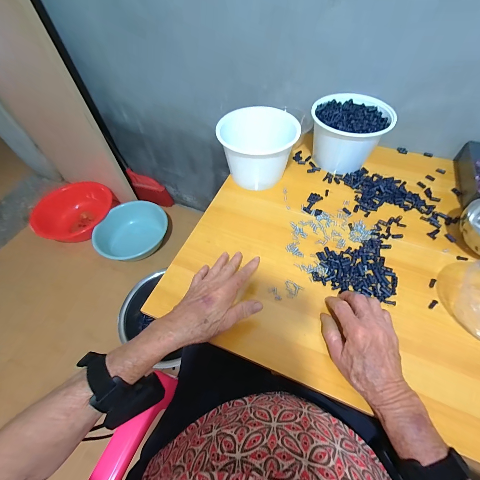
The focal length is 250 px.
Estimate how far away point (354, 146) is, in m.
0.518
